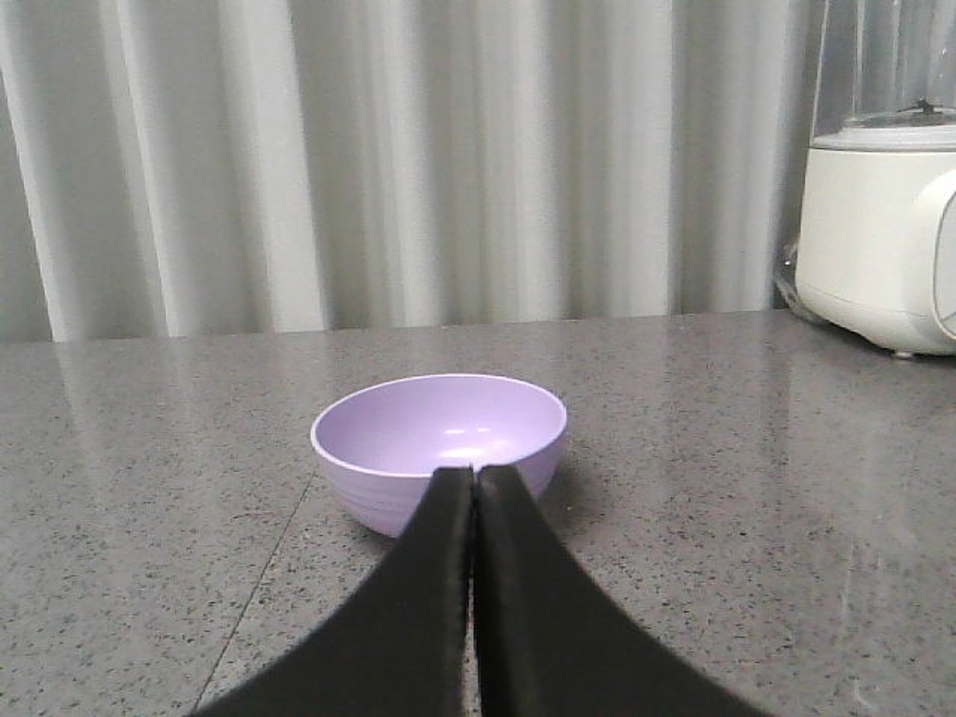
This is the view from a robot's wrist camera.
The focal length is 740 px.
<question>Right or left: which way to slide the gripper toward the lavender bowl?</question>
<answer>left</answer>
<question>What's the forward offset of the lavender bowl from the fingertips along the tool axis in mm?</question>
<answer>276</answer>
